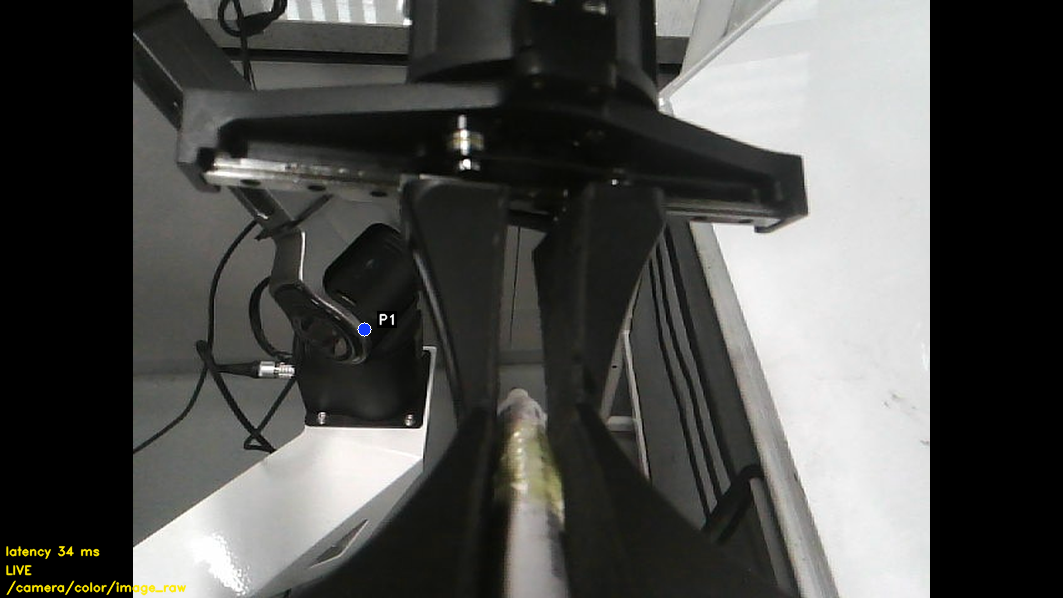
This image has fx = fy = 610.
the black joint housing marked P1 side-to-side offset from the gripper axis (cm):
11 to the left
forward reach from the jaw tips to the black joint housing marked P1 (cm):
26
